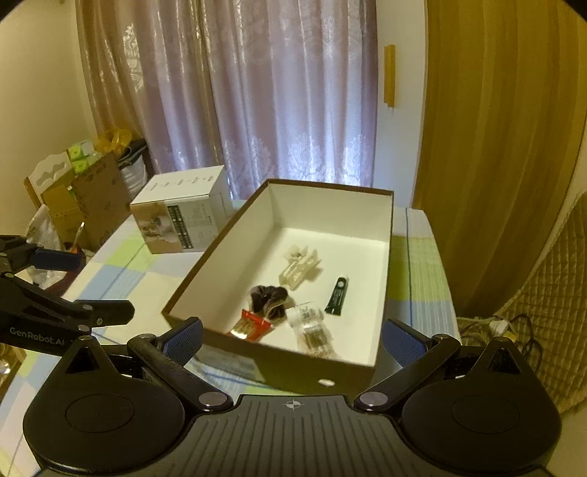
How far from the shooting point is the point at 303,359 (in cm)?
24.9

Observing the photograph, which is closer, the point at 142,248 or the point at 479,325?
the point at 142,248

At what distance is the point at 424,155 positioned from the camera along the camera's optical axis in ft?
1.761

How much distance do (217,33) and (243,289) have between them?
1356 millimetres

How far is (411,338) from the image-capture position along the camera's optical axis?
101 millimetres

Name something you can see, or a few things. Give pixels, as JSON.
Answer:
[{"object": "box", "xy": [382, 279]}]

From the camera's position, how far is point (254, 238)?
1.701 ft

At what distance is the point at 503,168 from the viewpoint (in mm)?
499

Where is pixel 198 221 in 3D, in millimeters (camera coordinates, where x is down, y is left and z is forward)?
(-63, 182, 508)

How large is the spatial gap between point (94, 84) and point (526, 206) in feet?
7.792

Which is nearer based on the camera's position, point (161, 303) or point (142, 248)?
point (161, 303)

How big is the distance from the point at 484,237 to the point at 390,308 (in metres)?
0.457

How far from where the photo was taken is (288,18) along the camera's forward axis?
0.965m

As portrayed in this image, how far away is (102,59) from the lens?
1136mm

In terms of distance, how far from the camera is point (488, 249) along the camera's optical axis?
2.154ft

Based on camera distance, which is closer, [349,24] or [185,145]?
[349,24]

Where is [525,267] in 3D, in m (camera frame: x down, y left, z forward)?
(0.043, -0.770, 0.663)

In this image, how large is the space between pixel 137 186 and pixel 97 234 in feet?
1.493
